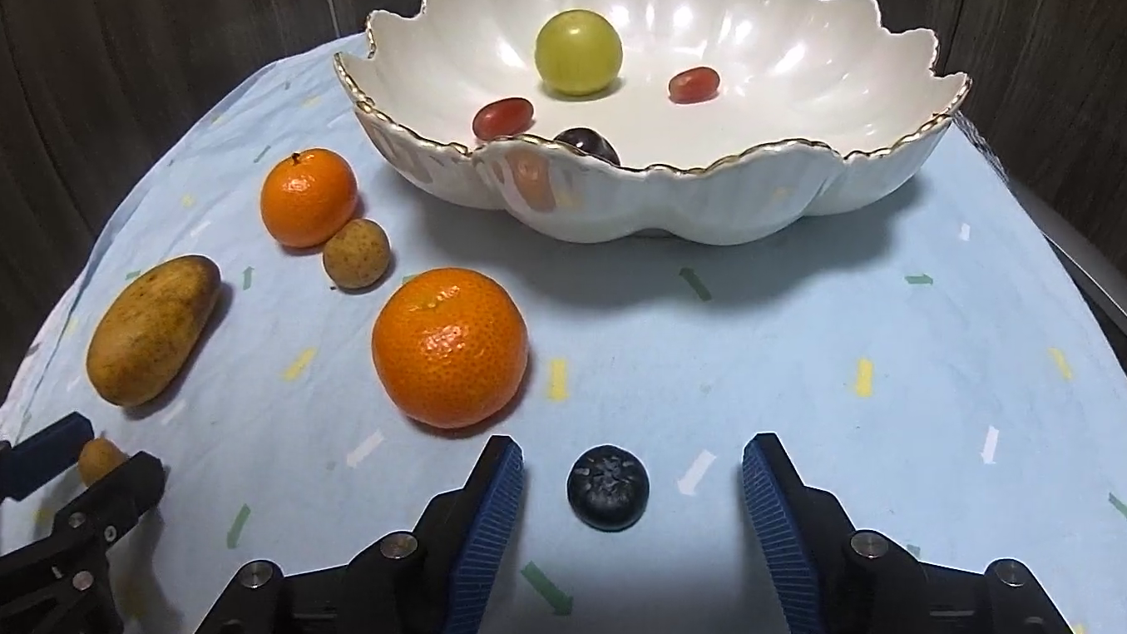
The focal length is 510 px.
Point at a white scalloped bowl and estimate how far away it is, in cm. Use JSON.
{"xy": [865, 180], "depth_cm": 14.4}
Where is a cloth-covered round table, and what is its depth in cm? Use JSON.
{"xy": [914, 337], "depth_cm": 16.1}
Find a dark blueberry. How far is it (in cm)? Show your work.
Pixel: (609, 486)
Edges: (570, 470), (646, 508)
Size in pixels = sqrt((646 - 570)^2 + (508 - 470)^2) = 85 px
True size ≈ 2.1 cm
Depth = focal length * true size / size in pixels = 510 * 2.1 / 85 = 12.6 cm
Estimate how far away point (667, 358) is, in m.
0.158
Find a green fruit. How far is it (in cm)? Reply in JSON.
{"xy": [578, 52], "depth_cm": 23.7}
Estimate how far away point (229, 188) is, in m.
0.223
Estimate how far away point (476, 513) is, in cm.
8.9
